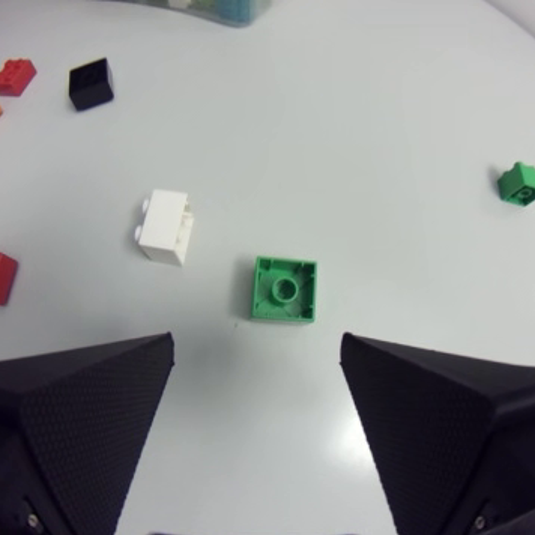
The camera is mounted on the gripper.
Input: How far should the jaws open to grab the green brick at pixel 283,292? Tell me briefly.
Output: The green brick at pixel 283,292 has a width of 3.3 centimeters.
